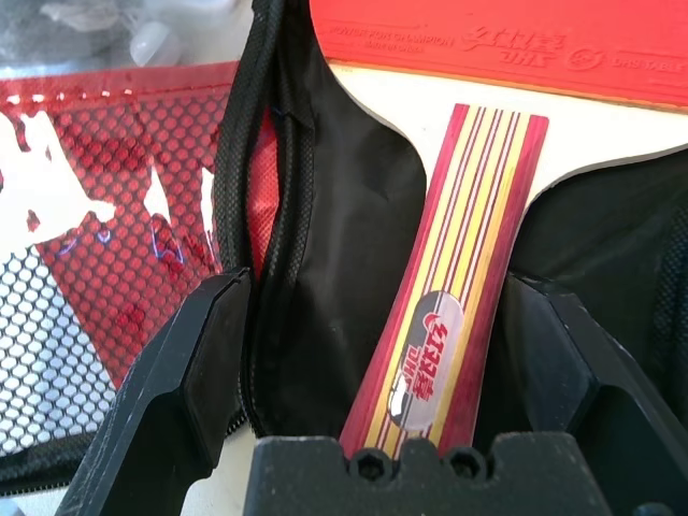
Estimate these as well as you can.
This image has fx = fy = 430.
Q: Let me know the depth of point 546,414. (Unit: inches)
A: Depth: 3.6 in.
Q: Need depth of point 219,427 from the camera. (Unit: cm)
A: 9.3 cm.
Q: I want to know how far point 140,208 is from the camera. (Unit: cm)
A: About 14.0 cm from the camera.
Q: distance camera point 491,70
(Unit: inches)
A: About 4.9 in.
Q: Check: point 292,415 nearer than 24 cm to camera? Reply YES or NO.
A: YES
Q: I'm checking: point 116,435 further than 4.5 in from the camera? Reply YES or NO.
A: NO
